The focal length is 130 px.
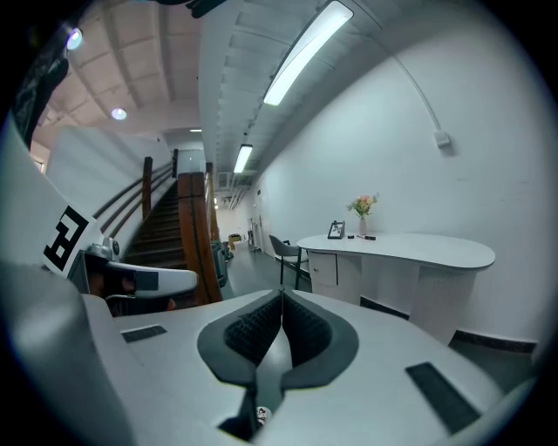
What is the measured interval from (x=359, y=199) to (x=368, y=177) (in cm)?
28.4

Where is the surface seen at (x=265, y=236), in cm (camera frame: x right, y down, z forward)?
(-45.8, 36.0, 380.0)

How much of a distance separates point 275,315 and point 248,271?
2853mm

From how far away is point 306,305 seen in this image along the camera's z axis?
0.08 m

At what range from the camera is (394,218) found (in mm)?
828

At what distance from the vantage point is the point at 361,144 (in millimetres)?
969

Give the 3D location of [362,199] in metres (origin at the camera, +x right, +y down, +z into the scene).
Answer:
(0.592, -0.184, 0.873)

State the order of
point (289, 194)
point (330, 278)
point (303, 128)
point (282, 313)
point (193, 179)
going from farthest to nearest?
point (289, 194) → point (303, 128) → point (330, 278) → point (193, 179) → point (282, 313)

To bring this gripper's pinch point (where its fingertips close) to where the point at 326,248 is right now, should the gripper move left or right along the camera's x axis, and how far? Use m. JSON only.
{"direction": "right", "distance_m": 0.274}

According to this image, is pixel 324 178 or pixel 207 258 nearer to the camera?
pixel 207 258

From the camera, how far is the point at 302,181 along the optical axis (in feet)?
6.11

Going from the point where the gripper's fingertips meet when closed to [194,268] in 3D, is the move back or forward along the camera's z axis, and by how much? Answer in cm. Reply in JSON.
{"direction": "forward", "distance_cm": 59.3}

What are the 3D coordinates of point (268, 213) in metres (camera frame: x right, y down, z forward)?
(-0.333, -0.260, 3.314)

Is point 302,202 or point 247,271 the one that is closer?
point 302,202

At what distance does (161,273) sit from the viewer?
0.331 ft

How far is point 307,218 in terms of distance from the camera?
1874mm

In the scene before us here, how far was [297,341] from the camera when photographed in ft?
0.25

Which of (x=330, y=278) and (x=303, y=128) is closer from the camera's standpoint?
(x=330, y=278)

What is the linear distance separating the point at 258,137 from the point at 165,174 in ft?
11.24

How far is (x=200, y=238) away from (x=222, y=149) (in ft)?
8.99

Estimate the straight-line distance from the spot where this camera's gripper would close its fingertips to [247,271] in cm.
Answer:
286.8

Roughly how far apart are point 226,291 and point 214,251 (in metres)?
0.68

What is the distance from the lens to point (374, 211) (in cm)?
97.6

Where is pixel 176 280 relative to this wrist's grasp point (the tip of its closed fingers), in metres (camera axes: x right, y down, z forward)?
(-0.103, 0.007, 0.005)

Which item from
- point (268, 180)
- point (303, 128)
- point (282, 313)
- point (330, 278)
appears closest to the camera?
point (282, 313)

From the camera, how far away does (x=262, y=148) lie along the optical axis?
2894mm

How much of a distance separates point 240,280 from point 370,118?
112.35 inches
